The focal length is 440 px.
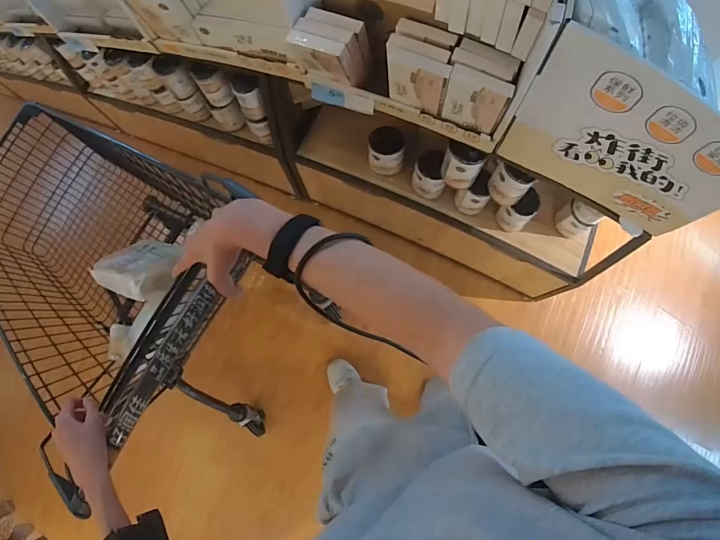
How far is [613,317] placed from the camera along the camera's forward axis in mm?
1493

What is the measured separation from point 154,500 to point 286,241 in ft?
5.62

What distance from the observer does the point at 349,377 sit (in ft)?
4.62

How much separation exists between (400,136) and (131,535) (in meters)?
1.00

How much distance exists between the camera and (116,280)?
92.7 centimetres

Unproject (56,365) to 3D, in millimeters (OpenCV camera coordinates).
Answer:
(-627, 185, 733)

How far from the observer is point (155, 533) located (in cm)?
43.9

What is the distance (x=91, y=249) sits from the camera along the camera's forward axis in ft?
3.85

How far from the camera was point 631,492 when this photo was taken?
0.563 ft

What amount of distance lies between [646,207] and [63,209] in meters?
1.57

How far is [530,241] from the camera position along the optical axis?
1160 millimetres

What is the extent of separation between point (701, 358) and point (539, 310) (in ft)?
2.81

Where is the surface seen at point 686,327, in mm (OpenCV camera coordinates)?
(1372, 207, 1456)

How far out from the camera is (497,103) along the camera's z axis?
0.66 m

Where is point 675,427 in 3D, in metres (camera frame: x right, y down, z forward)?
(1.328, 0.615, 1.393)

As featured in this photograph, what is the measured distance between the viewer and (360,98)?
0.83 m

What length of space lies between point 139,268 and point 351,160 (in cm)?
62.4

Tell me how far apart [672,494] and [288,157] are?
121.5 cm
